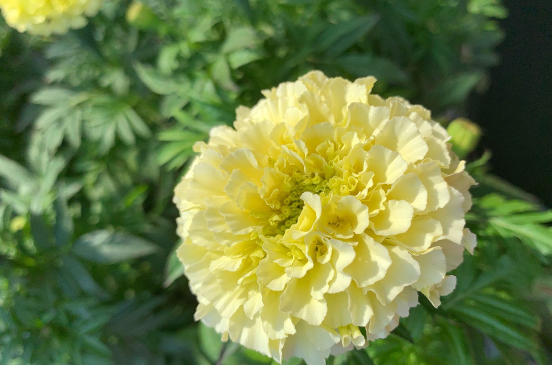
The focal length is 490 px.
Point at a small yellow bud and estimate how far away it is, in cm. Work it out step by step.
Pixel: (463, 136)
Opposite edges: (462, 118), (465, 157)
Span in the image = sqrt((465 - 462)**2 + (157 - 118)**2) = 39 px
Physical span ~ 1.4 cm
Depth = focal length * physical span / span in the image = 490 * 1.4 / 39 = 17.6 cm
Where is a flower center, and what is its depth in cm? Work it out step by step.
Pixel: (295, 200)
Opposite edges: (268, 235), (316, 172)
Span in the image = sqrt((316 - 268)**2 + (235 - 172)**2) = 79 px
Physical span ~ 2.0 cm
Depth = focal length * physical span / span in the image = 490 * 2.0 / 79 = 12.4 cm
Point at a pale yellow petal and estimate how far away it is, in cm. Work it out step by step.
Pixel: (396, 275)
Opposite edges: (380, 301), (410, 254)
Span in the image = sqrt((410 - 380)**2 + (301 - 254)**2) = 56 px
Physical span ~ 1.3 cm
Depth = focal length * physical span / span in the image = 490 * 1.3 / 56 = 11.4 cm
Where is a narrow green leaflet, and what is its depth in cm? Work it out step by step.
Pixel: (111, 247)
Opposite edges: (73, 246), (158, 247)
Span in the image = sqrt((158 - 73)**2 + (247 - 246)**2) = 85 px
Physical span ~ 3.3 cm
Depth = focal length * physical span / span in the image = 490 * 3.3 / 85 = 19.0 cm
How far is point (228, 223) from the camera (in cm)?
12.0
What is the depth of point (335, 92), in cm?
13.0
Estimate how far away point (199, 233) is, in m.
0.124
